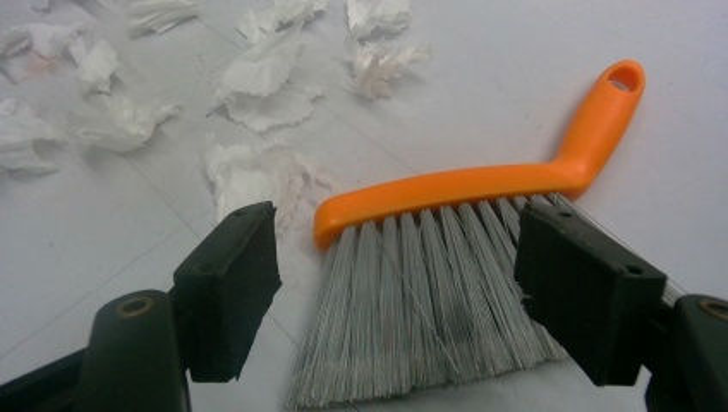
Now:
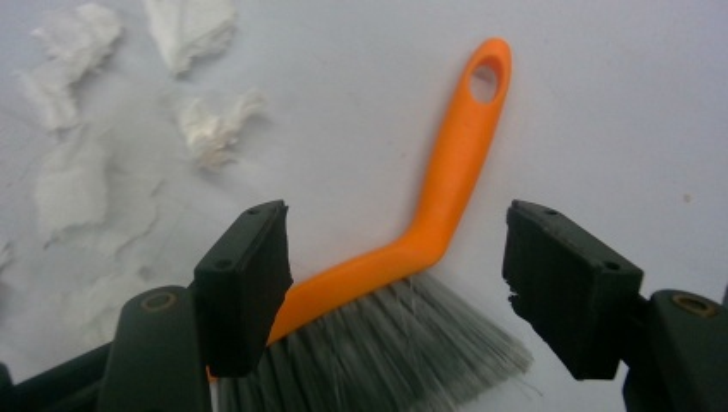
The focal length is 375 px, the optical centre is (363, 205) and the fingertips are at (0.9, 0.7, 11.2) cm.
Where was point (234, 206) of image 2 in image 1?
[380, 126]
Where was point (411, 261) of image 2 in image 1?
[559, 179]
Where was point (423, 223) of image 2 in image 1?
[569, 157]
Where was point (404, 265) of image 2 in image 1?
[552, 180]
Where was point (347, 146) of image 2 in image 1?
[489, 109]
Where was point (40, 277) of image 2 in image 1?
[193, 134]
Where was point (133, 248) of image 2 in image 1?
[280, 132]
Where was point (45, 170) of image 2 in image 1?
[240, 59]
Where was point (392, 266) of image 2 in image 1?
[541, 179]
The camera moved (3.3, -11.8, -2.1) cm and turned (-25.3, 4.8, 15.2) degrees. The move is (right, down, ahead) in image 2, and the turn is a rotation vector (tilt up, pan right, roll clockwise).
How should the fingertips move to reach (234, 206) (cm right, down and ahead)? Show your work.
Same point in image 1: (380, 126)
Lens distortion: small
With the camera's turn undone = (380, 126) rotated by (25.3, -4.8, -15.2) degrees = (297, -75)
Shift in y = -75 − 206 = -281 px
Pixels from centre = -75 − 205 = -280 px
Depth = (focal length × move down − pixels from centre × move ahead) ÷ shift = (375 × (-11.8) − (-280) × (-2.1)) ÷ (-281) = (-4425 − 588) ÷ (-281) = -5013 ÷ (-281) = 17.8 cm
Right of the camera = (x − centre x) × depth ÷ focal length = (234 − 363) × 17.8 ÷ 375 = -6.1 cm
Down from the camera = (y − centre y) × depth ÷ focal length = (206 − 205) × 17.8 ÷ 375 = 0.0 cm
Offset = (right, down, depth) − fingertips = (-6.1, 0.0, 17.8) − (0.9, 0.7, 11.2) = (-7.0, -0.7, 6.6) cm
Between the fingers? no
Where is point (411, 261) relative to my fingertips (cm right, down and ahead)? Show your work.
Same point in image 1: (559, 179)
Lens distortion: small
With the camera's turn undone = (559, 179) rotated by (25.3, -4.8, -15.2) degrees = (511, -55)
Shift in y = -55 − 261 = -316 px
Pixels from centre = -55 − 205 = -260 px
Depth = (focal length × move down − pixels from centre × move ahead) ÷ shift = (375 × (-11.8) − (-260) × (-2.1)) ÷ (-316) = (-4425 − 546) ÷ (-316) = -4971 ÷ (-316) = 15.7 cm
Right of the camera = (x − centre x) × depth ÷ focal length = (411 − 363) × 15.7 ÷ 375 = 2.0 cm
Down from the camera = (y − centre y) × depth ÷ focal length = (261 − 205) × 15.7 ÷ 375 = 2.3 cm
Offset = (right, down, depth) − fingertips = (2.0, 2.3, 15.7) − (0.9, 0.7, 11.2) = (1.1, 1.6, 4.5) cm
Between the fingers? no
